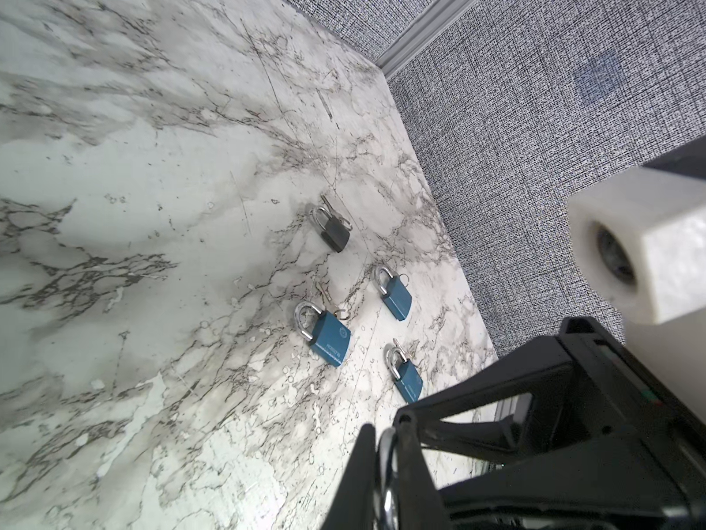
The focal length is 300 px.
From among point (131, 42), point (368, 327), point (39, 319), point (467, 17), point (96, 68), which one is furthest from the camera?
point (467, 17)

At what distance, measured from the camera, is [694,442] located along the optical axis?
83 millimetres

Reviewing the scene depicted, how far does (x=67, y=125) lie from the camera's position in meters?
0.198

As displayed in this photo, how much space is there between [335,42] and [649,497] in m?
0.625

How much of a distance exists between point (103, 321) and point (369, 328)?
229 millimetres

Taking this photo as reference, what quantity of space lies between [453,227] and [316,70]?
436 mm

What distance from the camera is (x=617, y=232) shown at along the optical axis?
0.065 m

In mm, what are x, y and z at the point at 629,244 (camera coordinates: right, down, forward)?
(65, -5, 63)

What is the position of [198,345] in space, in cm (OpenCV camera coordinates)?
(-10.0, 5.0, 20.6)

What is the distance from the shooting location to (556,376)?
115 millimetres

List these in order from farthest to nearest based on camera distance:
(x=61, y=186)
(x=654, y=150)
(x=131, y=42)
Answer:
(x=654, y=150)
(x=131, y=42)
(x=61, y=186)

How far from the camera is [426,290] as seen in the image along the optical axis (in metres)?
0.480

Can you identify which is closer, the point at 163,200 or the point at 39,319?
the point at 39,319

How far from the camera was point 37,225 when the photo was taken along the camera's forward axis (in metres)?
0.173

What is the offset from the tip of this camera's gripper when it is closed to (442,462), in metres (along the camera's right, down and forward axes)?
(0.104, 0.178, 0.264)

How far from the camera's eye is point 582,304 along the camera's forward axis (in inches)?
22.98

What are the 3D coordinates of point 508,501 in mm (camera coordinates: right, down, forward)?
(49, 69, 86)

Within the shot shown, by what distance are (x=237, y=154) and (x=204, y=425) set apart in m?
0.209

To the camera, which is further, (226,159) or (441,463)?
(441,463)

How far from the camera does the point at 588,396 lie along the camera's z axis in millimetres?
107

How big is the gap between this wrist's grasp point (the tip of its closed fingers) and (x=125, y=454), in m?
0.149

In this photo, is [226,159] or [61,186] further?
[226,159]

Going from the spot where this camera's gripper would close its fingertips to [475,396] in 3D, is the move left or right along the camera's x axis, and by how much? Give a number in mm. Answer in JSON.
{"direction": "right", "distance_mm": 43}

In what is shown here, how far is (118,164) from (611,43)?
739 millimetres

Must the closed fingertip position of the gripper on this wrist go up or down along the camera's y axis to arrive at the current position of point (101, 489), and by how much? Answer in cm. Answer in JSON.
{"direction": "down", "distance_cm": 4.7}

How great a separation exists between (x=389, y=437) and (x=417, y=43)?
2.564 feet

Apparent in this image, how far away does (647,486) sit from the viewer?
0.074 metres
